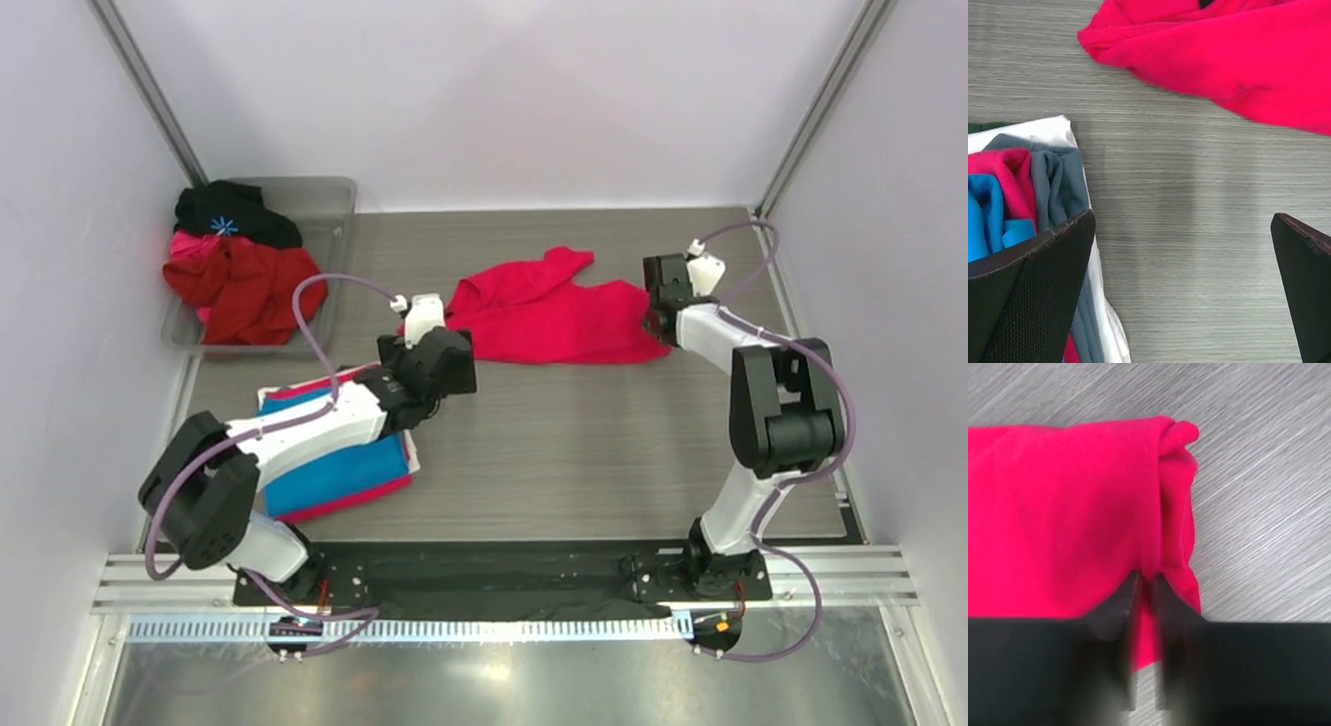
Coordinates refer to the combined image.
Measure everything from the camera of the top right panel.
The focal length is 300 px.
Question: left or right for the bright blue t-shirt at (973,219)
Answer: left

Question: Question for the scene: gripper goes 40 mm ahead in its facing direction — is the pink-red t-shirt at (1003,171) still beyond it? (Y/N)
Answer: N

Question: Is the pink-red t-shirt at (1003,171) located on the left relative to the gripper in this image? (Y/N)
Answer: Y

